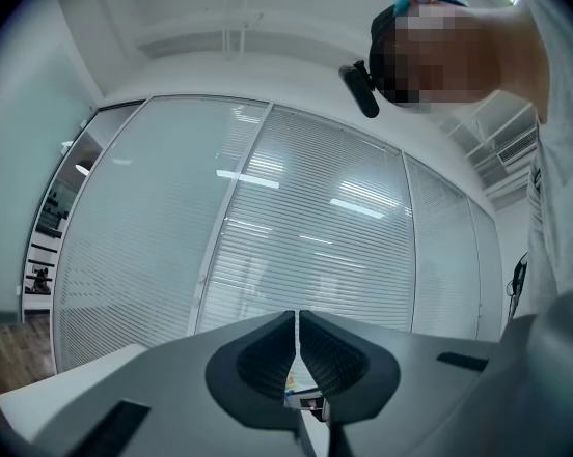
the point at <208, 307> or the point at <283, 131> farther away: the point at <283, 131>
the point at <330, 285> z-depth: 0.66 meters
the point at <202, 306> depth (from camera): 0.56 meters
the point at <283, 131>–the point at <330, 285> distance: 0.92 meters
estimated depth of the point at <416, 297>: 0.69 meters
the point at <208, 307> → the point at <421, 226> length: 1.30 meters
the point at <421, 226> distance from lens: 0.84 meters
